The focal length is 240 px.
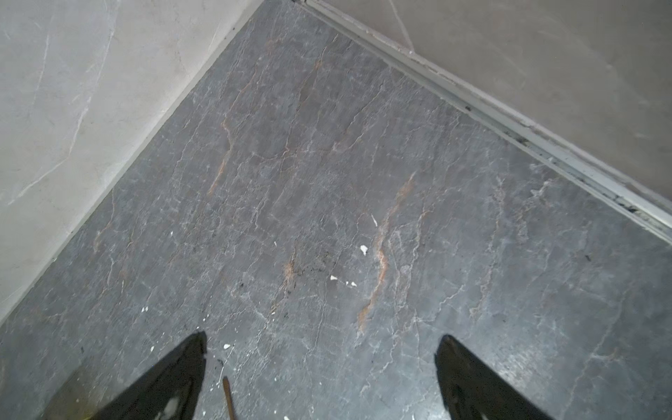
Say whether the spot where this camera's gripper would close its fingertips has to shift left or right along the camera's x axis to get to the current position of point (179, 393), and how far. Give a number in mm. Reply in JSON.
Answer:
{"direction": "left", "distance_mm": 46}

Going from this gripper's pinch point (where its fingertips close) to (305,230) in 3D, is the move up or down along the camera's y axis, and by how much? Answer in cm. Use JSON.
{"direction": "up", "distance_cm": 2.5}

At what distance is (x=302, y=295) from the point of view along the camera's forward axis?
28.1 cm

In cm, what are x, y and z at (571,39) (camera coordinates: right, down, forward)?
(21.9, -14.0, 20.7)

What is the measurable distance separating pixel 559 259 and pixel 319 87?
1.068 ft

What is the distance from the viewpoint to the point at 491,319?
22.6cm

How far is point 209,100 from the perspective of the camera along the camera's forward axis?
0.387 metres

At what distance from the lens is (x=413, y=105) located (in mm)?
287

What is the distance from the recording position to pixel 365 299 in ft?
0.856

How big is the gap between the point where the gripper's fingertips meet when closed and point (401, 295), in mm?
182

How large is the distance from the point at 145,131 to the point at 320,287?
401 millimetres

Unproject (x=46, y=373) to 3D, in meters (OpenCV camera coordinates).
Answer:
(-0.430, 0.241, 0.364)

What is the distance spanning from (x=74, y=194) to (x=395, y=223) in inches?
20.87

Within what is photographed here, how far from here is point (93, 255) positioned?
15.33 inches

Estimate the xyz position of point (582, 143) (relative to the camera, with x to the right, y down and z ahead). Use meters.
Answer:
(0.290, -0.069, 0.263)

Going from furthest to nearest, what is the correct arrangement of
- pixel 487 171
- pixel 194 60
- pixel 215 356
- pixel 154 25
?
pixel 194 60, pixel 154 25, pixel 215 356, pixel 487 171

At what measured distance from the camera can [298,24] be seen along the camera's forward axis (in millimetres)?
364

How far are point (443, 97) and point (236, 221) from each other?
0.995ft

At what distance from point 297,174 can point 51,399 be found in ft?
1.605

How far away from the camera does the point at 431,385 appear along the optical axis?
22.9cm

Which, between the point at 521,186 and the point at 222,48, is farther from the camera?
the point at 222,48

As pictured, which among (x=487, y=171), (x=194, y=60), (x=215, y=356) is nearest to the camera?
(x=487, y=171)

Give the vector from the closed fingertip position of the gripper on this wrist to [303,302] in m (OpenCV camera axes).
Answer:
(-0.022, 0.054, 0.184)

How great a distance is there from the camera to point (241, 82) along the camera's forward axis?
37.4 cm

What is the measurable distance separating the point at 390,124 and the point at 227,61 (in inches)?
11.52

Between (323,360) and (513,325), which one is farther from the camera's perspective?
(323,360)

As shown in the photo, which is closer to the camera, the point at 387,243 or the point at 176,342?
the point at 387,243
